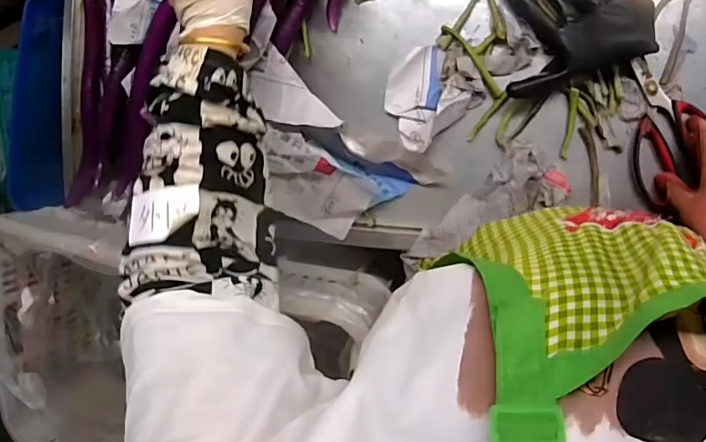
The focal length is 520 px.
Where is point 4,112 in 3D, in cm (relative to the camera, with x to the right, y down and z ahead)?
(-96.5, -28.1, 116.3)

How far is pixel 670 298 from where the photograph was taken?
0.196m

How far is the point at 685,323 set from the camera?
0.221 metres

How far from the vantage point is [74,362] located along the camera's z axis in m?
0.782

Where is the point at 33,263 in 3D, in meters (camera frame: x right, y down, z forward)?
(-0.501, 0.080, 0.697)

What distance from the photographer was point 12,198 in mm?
1217

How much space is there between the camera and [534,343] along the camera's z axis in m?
0.219

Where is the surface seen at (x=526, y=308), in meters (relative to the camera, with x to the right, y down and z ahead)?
(0.082, 0.042, 0.231)

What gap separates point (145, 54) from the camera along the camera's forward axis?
20.60 inches

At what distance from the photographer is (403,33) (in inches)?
19.53

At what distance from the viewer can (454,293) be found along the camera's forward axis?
0.287m

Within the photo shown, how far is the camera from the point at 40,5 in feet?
3.806
